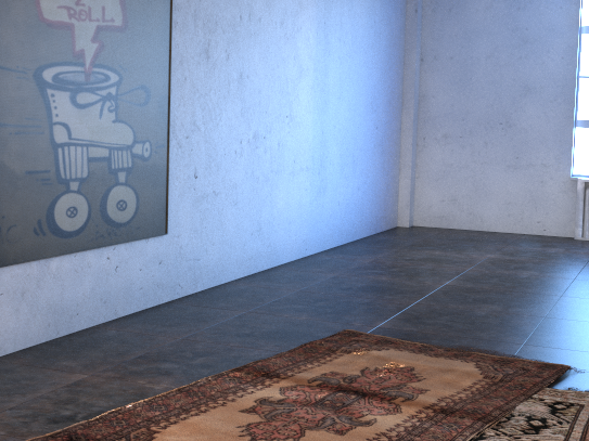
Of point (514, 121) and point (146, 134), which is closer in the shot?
point (146, 134)

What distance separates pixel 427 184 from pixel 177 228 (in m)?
7.05

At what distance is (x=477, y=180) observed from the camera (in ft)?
46.7

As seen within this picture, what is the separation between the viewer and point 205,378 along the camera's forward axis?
5.66 metres

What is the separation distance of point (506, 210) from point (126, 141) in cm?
812

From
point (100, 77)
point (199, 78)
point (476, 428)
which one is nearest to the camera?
point (476, 428)

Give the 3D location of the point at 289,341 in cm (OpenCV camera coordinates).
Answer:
(-4, 86, 681)

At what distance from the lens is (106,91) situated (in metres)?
7.01

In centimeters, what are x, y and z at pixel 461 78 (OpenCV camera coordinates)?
(247, -210, 1420)

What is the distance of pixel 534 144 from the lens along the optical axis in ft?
45.6

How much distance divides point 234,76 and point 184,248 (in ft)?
5.83

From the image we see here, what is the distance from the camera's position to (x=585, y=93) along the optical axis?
1368 cm

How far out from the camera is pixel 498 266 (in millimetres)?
10798

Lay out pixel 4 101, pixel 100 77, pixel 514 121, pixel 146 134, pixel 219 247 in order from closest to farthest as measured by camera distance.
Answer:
pixel 4 101, pixel 100 77, pixel 146 134, pixel 219 247, pixel 514 121

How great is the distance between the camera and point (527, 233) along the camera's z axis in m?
14.0

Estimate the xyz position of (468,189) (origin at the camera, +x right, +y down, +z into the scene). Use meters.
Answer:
(2.57, -0.47, 14.31)

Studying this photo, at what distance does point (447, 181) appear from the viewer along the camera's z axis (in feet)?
47.3

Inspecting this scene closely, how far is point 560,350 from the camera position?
6.83m

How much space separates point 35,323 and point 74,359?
19.7 inches

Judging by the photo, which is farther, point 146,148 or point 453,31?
point 453,31

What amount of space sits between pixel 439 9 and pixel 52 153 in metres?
9.06

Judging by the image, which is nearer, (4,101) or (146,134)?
(4,101)

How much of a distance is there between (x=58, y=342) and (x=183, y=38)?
9.47 ft
